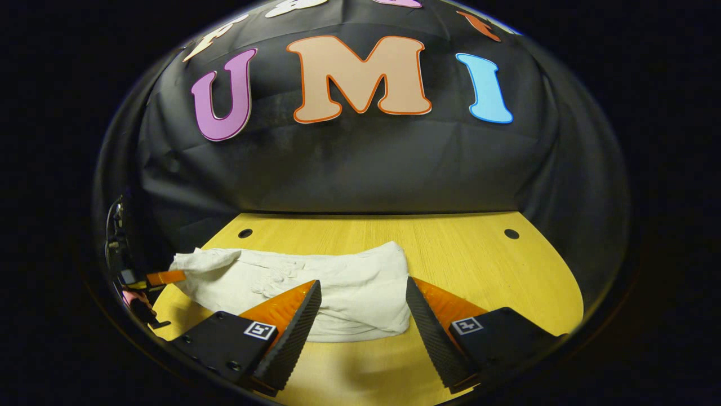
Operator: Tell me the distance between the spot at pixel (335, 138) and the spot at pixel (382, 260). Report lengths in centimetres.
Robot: About 36.0 cm
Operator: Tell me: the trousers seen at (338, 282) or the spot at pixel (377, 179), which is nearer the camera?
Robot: The trousers seen at (338, 282)
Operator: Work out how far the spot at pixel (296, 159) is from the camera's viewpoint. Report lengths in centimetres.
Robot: About 48.2 cm
